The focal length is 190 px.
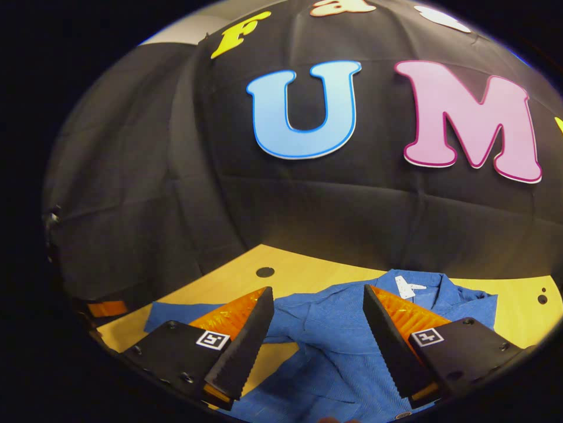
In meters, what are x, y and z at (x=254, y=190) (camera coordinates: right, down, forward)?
(-0.086, -0.076, 0.589)

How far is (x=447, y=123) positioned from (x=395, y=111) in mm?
118

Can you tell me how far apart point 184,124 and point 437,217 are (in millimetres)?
854

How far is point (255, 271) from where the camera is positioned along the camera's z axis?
532mm

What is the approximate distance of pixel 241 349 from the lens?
0.221ft

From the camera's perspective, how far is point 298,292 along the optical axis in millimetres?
414

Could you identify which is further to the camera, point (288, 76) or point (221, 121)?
point (221, 121)

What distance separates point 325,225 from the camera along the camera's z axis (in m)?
0.497

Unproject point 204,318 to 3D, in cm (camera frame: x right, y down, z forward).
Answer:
(-5.2, 7.3, 9.1)

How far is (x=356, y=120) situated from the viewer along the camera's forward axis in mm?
347

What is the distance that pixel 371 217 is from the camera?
0.412 meters

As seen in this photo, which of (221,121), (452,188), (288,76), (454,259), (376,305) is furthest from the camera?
(221,121)

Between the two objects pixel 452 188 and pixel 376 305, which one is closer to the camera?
pixel 376 305

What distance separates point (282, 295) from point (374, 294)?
13.61 inches

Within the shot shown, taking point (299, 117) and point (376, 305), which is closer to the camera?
point (376, 305)

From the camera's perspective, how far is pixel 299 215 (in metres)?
0.535

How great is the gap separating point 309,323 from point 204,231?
57.3 centimetres

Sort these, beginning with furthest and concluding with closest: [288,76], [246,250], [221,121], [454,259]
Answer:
1. [246,250]
2. [221,121]
3. [288,76]
4. [454,259]

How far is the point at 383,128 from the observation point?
0.320 meters

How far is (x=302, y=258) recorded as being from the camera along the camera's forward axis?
56.8cm

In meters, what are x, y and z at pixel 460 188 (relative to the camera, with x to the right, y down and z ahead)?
(0.367, -0.061, 0.255)

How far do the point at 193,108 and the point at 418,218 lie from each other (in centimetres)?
82.3

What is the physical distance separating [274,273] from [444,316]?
17.82 inches
